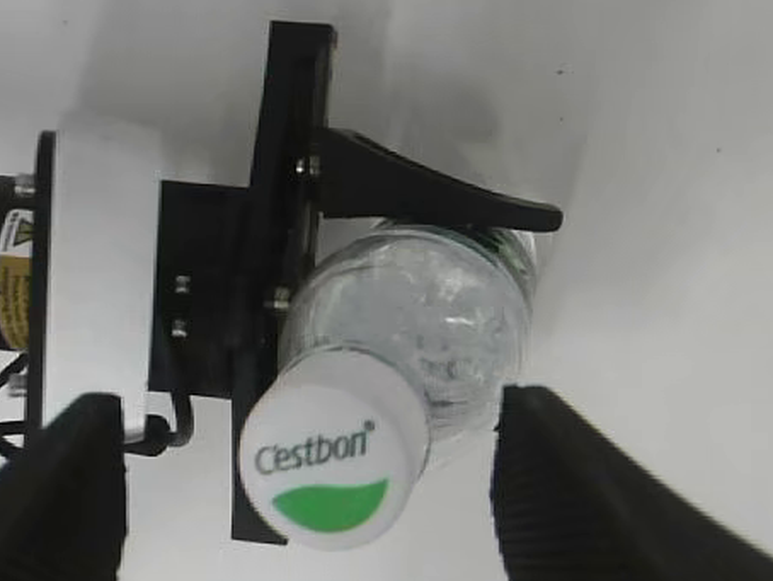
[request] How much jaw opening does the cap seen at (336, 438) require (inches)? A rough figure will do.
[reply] 1
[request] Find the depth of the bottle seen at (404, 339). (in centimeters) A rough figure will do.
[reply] 19
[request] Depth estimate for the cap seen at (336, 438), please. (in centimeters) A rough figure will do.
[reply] 14
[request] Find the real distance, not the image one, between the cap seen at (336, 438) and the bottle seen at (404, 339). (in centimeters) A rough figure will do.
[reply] 5
